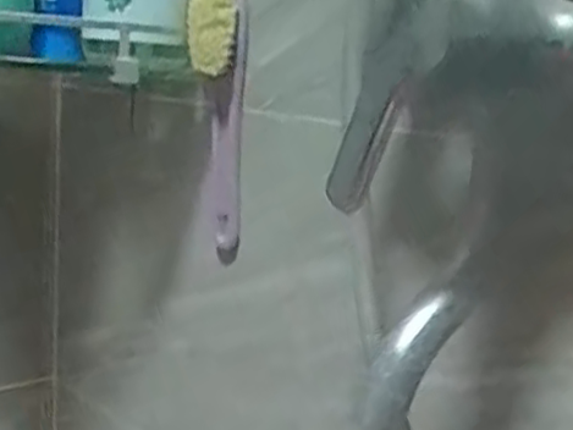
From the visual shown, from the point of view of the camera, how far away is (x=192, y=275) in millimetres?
689

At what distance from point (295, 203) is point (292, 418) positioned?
15.7 cm

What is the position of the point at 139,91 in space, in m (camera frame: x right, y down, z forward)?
(-0.117, -0.099, 0.654)

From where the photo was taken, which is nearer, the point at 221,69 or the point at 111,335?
the point at 221,69

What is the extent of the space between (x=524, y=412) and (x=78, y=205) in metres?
0.550

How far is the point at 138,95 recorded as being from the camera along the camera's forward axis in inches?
26.08

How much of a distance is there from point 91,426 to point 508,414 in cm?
48.9

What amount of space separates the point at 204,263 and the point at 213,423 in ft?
0.428

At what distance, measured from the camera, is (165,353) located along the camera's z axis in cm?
69.1

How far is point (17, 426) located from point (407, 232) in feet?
1.676

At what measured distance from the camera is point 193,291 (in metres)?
0.670

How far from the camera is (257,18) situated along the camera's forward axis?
0.615 metres

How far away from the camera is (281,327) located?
1.934 feet

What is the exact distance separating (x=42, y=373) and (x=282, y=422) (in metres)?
0.345

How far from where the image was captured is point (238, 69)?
2.033 ft

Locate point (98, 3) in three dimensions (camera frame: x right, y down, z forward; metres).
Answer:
(-0.139, -0.157, 0.605)

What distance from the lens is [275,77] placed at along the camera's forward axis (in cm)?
60.5

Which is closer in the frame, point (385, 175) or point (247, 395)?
point (385, 175)

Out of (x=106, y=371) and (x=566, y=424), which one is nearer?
(x=566, y=424)

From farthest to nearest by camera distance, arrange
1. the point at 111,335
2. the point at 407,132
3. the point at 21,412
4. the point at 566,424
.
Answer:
the point at 21,412 → the point at 111,335 → the point at 407,132 → the point at 566,424

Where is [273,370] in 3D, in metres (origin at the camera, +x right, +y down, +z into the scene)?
(-0.010, 0.112, 0.586)

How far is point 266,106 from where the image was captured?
61.1 cm

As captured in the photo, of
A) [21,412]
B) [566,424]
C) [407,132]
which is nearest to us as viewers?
[566,424]
